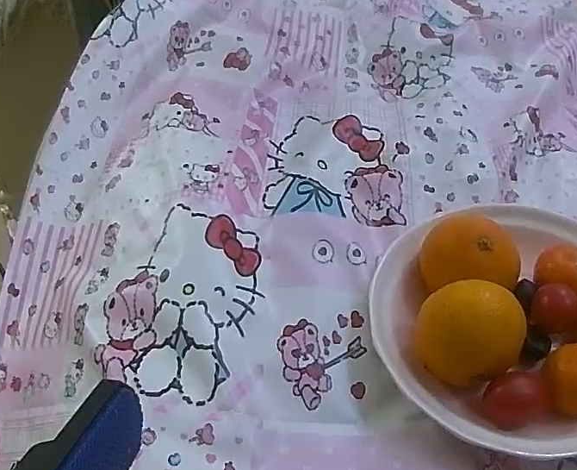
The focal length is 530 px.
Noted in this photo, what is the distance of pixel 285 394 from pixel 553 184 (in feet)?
0.909

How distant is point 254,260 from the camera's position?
1.125 ft

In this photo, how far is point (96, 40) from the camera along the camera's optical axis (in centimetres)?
44.6

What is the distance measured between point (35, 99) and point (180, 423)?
697mm

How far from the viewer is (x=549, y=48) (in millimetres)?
523

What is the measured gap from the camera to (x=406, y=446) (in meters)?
0.262

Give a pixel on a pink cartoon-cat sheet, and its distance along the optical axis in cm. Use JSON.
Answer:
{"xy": [361, 166], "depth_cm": 41.2}

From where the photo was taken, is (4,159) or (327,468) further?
(4,159)

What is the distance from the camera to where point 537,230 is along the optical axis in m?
0.353

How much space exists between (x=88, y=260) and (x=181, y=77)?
0.208 meters

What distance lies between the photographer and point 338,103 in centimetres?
48.0

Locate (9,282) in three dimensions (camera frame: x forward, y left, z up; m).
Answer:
(0.354, 0.208, -0.034)

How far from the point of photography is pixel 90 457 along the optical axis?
0.270ft

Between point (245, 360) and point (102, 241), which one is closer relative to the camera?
point (245, 360)

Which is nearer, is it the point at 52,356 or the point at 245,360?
the point at 245,360

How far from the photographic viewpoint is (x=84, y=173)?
1.376 feet

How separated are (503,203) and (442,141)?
8.5cm

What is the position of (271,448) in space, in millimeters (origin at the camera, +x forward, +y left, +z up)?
(260, 11, -110)
